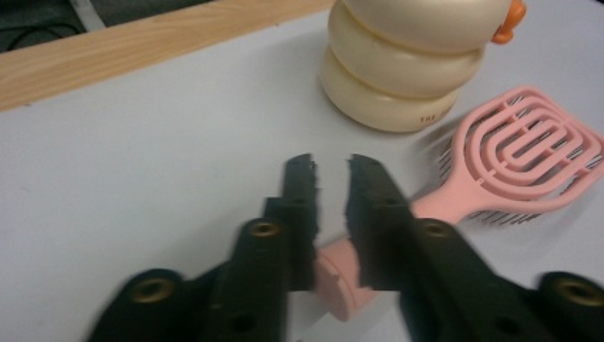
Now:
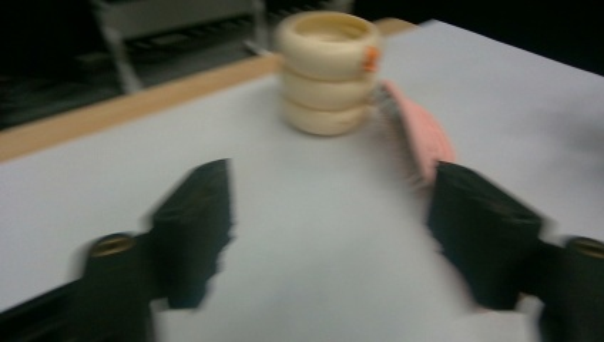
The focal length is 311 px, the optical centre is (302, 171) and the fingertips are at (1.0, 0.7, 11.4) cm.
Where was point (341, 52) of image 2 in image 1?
[470, 2]
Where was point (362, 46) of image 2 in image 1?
[510, 0]
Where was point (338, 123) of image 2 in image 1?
[420, 118]
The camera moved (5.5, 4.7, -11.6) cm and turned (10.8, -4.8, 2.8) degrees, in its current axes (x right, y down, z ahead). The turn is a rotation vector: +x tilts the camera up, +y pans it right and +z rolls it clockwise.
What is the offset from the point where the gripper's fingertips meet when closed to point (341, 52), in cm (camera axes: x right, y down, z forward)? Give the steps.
Match in image 1: (470, 2)
Lens distortion: small
Corrected for the turn = (470, 2) rotated by (-10.8, 4.8, -2.8) degrees = (483, 58)
Disparity in x = 483 - 341 = 142 px
Pixels from centre = 483 - 302 = 181 px
Depth = (focal length * move right - pixels from centre * move ahead) / disparity = (311 * 5.5 - 181 * (-11.6)) / 142 = (1710.5 - (-2099.6)) / 142 = 3810.1 / 142 = 26.8 cm
Right of the camera ~ 3.4 cm
Down from the camera ~ -10.4 cm
From the fingertips = (right, down, depth) - fingertips = (3.4, -10.4, 26.8) - (1.0, 0.7, 11.4) = (2.4, -11.1, 15.4) cm
Is that point where the fingertips would close? no
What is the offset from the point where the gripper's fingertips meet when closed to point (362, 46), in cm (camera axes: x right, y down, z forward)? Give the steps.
Match in image 1: (510, 0)
Lens distortion: small
Corrected for the turn = (510, 0) rotated by (-10.8, 4.8, -2.8) degrees = (523, 53)
Disparity in x = 523 - 362 = 161 px
Pixels from centre = 523 - 302 = 221 px
Depth = (focal length * move right - pixels from centre * move ahead) / disparity = (311 * 5.5 - 221 * (-11.6)) / 161 = (1710.5 - (-2563.6)) / 161 = 4274.1 / 161 = 26.5 cm
Right of the camera ~ 5.2 cm
Down from the camera ~ -10.8 cm
From the fingertips = (right, down, depth) - fingertips = (5.2, -10.8, 26.5) - (1.0, 0.7, 11.4) = (4.2, -11.5, 15.1) cm
Is that point where the fingertips would close? no
